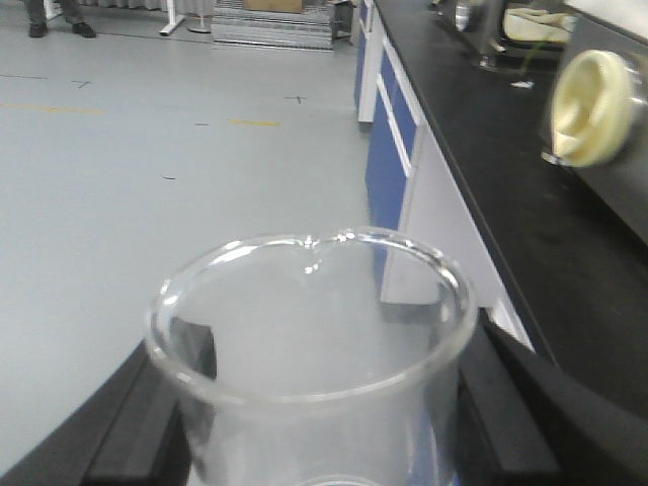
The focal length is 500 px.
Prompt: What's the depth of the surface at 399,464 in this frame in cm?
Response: 9.4

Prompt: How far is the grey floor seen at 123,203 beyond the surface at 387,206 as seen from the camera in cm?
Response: 46.3

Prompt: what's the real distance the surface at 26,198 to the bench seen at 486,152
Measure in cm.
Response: 187.3

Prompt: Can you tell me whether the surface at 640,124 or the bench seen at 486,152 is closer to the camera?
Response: surface at 640,124

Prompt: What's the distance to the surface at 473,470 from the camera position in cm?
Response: 8.6

